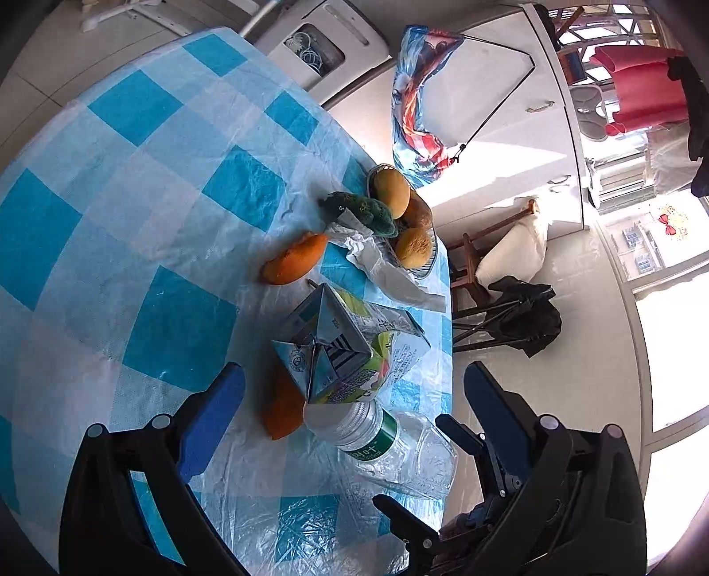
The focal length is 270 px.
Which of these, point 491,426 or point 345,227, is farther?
point 345,227

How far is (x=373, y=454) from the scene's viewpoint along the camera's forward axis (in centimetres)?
14.0

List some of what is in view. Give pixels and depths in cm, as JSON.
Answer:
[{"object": "black folded stand", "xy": [519, 319], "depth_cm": 101.5}, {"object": "wooden stool", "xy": [470, 266], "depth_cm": 121.8}, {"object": "carton", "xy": [350, 346], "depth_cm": 11.2}]

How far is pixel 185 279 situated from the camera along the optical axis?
0.423 ft

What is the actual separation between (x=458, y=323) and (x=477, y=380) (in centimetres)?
135.6

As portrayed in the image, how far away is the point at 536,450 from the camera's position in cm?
5.4

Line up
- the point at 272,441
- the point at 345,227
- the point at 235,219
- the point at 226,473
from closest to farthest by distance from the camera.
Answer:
1. the point at 226,473
2. the point at 272,441
3. the point at 235,219
4. the point at 345,227

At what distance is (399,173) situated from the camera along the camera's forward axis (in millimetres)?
304

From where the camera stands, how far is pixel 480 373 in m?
0.093

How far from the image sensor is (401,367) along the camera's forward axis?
0.173 metres

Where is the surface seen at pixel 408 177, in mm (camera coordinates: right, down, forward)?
(224, -446, 1025)

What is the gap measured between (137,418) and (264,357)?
0.287 ft

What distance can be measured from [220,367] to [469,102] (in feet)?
3.398

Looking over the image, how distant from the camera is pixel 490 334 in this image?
1.143 m

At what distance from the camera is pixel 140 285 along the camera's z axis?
0.107 m

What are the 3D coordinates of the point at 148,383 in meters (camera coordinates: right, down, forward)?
(-0.099, 0.046, 0.098)

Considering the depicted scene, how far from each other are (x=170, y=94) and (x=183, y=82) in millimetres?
21
